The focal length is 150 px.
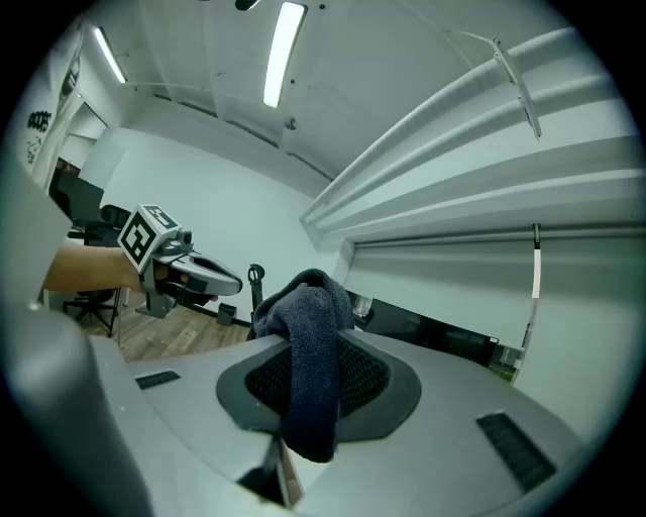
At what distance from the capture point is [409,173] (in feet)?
3.025

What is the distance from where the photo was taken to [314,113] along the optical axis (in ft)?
5.624

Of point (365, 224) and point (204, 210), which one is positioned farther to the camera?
point (204, 210)

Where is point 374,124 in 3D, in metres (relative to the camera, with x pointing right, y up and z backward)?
(0.691, 1.732, -1.587)

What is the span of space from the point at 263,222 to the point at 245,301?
1.310 metres

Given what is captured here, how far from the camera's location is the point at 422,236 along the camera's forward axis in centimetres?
110.6

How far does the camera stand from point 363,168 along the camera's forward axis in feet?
3.143

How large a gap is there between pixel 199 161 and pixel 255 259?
197.7cm

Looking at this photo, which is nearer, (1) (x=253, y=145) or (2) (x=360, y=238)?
(2) (x=360, y=238)

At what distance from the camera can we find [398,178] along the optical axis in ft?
3.386

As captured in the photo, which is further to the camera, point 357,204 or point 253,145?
point 253,145

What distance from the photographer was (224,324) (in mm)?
2036

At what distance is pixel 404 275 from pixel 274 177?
253.9cm

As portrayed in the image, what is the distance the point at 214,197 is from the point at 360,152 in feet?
8.009

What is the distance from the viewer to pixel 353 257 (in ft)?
6.559

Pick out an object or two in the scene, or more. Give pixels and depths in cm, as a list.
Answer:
- cloth (308, 353): 8.5 cm

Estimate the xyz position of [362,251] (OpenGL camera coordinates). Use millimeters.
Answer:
(502, 48, -1865)

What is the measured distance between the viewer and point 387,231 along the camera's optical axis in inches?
51.59
